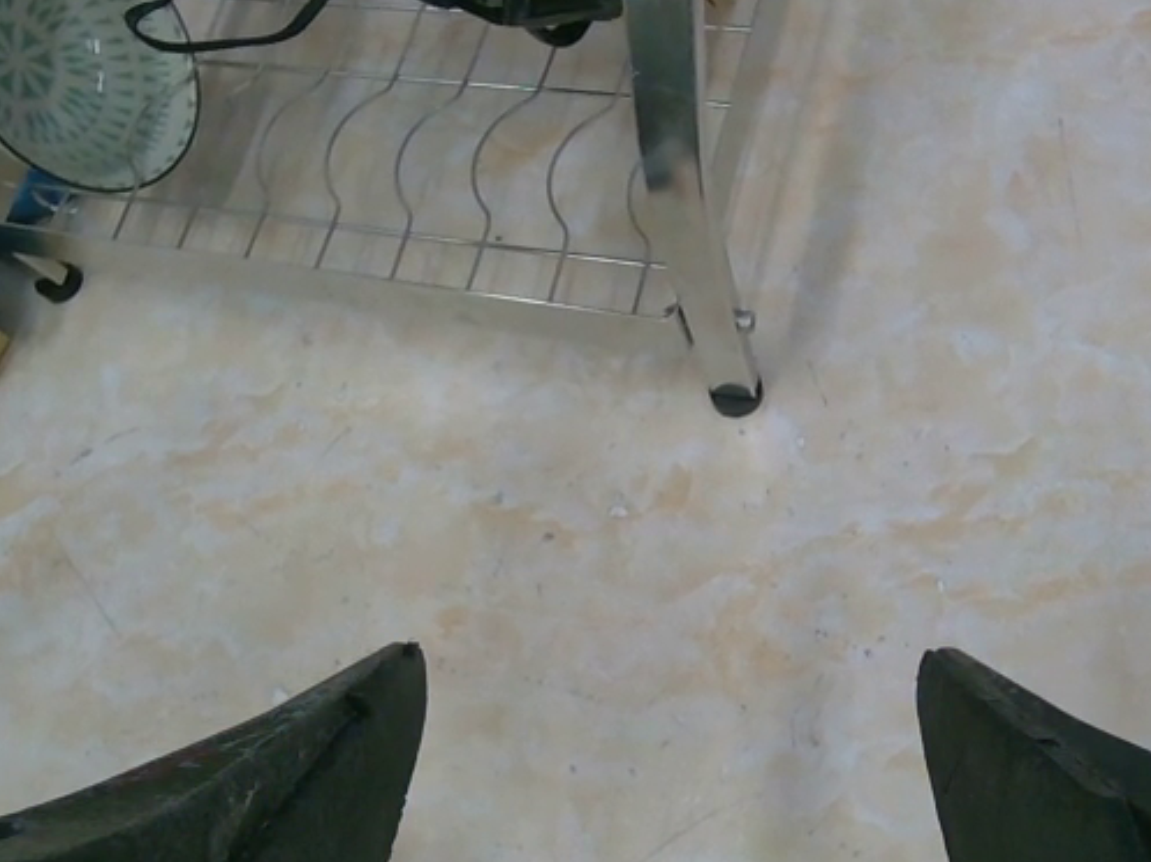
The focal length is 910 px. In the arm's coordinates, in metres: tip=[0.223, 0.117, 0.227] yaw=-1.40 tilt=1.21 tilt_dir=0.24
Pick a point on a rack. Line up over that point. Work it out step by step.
Rack: at (413, 154)
Where the gripper would land: (781, 772)
Offset right in the picture ≈ -0.179 m
Offset up in the picture ≈ 0.314 m
Picture right, in the arm's axes = (cos(yaw), sin(yaw)) = (cos(-1.40), sin(-1.40)) = (0.170, -0.985)
Picture up, in the arm's axes = (-sin(yaw), cos(yaw)) = (0.985, 0.170)
Move = offset right · picture right + offset up · picture up = -0.179 · (0.170, -0.985) + 0.314 · (0.985, 0.170) = (0.279, 0.230) m
Target = tip + move = (0.223, 0.117) + (0.279, 0.230) = (0.502, 0.347) m
Length of the move = √(0.279² + 0.230²) = 0.362 m
Lined up to begin with (within 0.02 m)? 0.362 ≥ 0.02, so no
